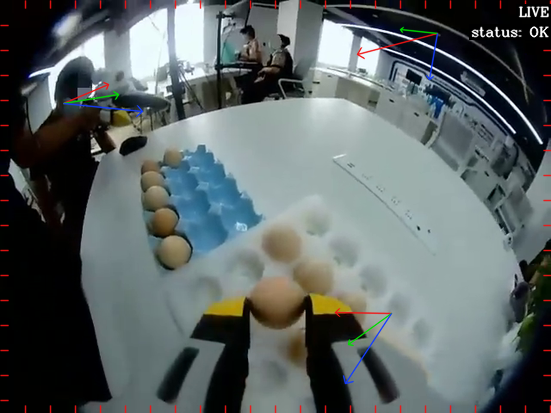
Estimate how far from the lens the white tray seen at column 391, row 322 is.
Close to 143 mm.
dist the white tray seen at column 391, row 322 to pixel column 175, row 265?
They're about 249 mm apart.
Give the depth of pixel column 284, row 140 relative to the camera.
I'd say 426 mm.
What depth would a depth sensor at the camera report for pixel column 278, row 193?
It's 301 mm away.
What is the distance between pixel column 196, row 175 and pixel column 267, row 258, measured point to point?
Estimated: 175 mm.
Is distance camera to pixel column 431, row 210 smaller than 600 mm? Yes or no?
yes
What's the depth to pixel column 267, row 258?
Close to 190 mm.
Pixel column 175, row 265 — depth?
Around 169 mm.
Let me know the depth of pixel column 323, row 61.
I'd estimate 3615 mm.
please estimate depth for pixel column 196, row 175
260 mm, roughly.
